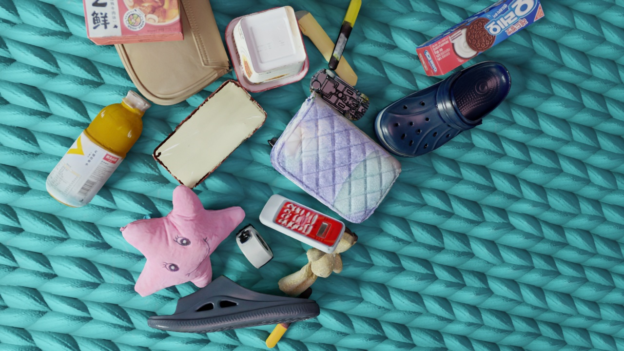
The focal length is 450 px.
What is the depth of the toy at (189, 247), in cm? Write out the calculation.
Edges: (120, 228), (235, 228)
True span parallel to the image plane ≈ 17.5 cm
Span in pixels = 235 − 120 = 115 px
Distance = focal length × true span / span in pixels = 450 × 17.5 / 115 = 68.5 cm
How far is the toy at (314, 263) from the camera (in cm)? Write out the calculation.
Edges: (278, 285), (357, 240)
True span parallel to the image plane ≈ 15.2 cm
Span in pixels = √((357 − 278)² + (285 − 240)²) = 91 px
Distance = focal length × true span / span in pixels = 450 × 15.2 / 91 = 75.2 cm
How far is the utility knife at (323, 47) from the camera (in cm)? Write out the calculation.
Edges: (297, 11), (355, 86)
True span parallel to the image plane ≈ 15.3 cm
Span in pixels = √((355 − 297)² + (86 − 11)²) = 95 px
Distance = focal length × true span / span in pixels = 450 × 15.3 / 95 = 72.5 cm
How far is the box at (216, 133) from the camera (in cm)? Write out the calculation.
Edges: (169, 173), (251, 96)
True span parallel to the image plane ≈ 17.1 cm
Span in pixels = √((251 − 169)² + (173 − 96)²) = 112 px
Distance = focal length × true span / span in pixels = 450 × 17.1 / 112 = 68.7 cm
